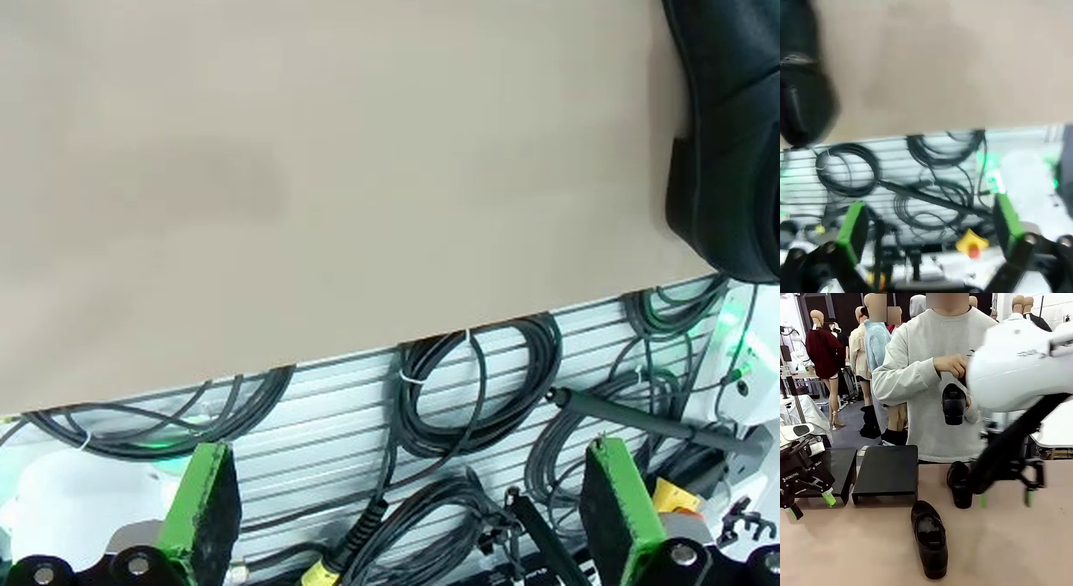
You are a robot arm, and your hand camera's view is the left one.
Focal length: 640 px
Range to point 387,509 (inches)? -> 25 in.
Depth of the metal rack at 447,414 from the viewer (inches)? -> 24 in.
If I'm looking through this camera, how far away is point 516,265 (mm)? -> 358 mm.
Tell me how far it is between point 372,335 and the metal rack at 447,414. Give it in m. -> 0.30 m.
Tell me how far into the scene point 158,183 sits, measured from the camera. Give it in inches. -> 10 in.
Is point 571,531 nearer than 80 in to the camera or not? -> Yes.
